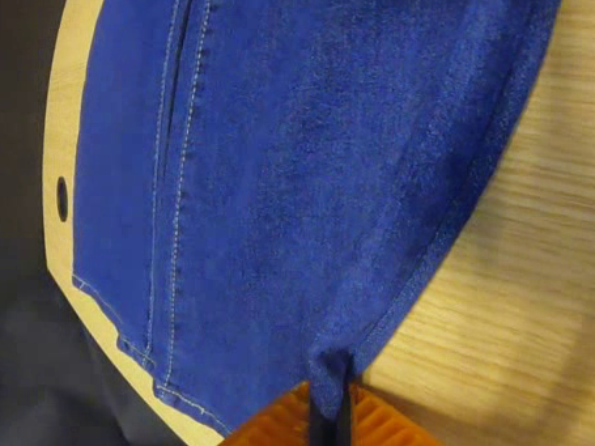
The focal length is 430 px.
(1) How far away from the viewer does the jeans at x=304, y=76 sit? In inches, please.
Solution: 5.0in
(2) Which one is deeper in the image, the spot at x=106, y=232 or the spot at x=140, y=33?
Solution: The spot at x=106, y=232
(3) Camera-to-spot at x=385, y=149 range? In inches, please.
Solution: 4.4in
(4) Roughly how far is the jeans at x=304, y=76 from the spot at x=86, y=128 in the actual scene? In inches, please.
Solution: 9.8in
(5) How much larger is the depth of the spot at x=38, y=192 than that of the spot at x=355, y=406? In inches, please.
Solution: 16.9in
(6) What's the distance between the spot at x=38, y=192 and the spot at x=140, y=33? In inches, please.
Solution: 17.7in
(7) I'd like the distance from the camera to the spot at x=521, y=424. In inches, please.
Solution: 3.7in
